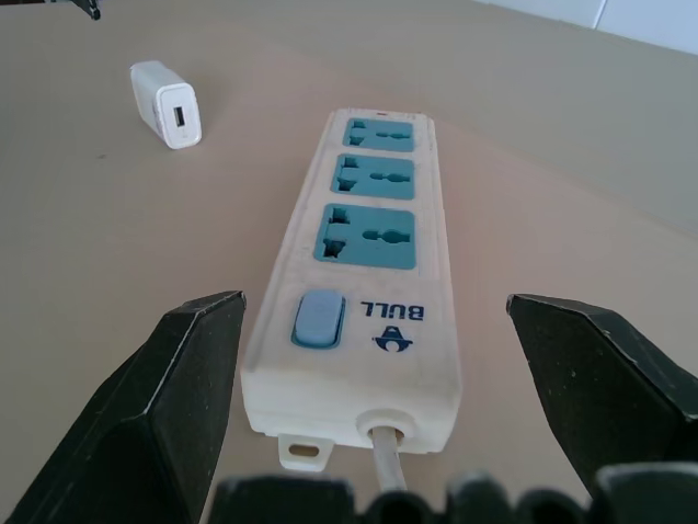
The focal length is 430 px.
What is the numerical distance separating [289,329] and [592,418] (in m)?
0.070

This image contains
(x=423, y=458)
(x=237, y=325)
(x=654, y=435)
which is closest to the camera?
(x=654, y=435)

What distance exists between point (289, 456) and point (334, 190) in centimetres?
9.0

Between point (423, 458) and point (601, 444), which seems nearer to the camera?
point (601, 444)

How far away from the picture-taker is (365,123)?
0.686 feet

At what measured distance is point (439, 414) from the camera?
0.349 feet

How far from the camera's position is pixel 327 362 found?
0.354 ft

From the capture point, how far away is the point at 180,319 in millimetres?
73

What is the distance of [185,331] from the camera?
0.229 ft

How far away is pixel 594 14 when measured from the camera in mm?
502

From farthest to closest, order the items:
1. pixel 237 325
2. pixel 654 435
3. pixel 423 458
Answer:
pixel 423 458 > pixel 237 325 > pixel 654 435

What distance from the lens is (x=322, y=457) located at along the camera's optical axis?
0.393 ft

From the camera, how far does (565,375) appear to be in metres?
0.081

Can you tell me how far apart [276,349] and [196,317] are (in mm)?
40

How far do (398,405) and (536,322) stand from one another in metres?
0.038

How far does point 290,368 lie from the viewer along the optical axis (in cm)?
10.7

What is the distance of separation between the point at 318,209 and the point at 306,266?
0.029 metres

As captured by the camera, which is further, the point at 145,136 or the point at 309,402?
the point at 145,136

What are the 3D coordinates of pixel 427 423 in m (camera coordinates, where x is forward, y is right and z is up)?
(0.108, 0.020, -0.040)

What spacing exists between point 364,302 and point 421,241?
3.5 centimetres

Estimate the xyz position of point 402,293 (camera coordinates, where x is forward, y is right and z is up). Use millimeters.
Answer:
(123, 15, -9)

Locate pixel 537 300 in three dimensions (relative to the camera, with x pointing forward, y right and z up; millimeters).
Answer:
(92, 40, -8)

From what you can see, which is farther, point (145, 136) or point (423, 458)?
point (145, 136)
